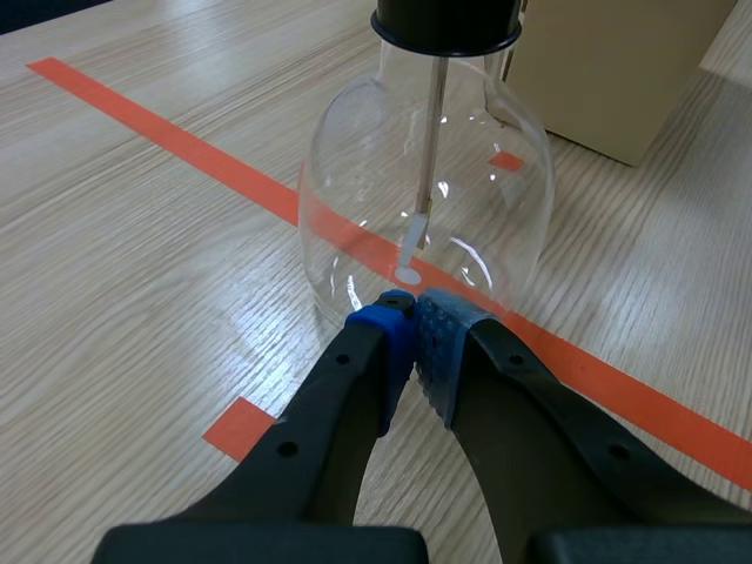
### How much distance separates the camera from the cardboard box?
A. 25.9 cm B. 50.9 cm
A

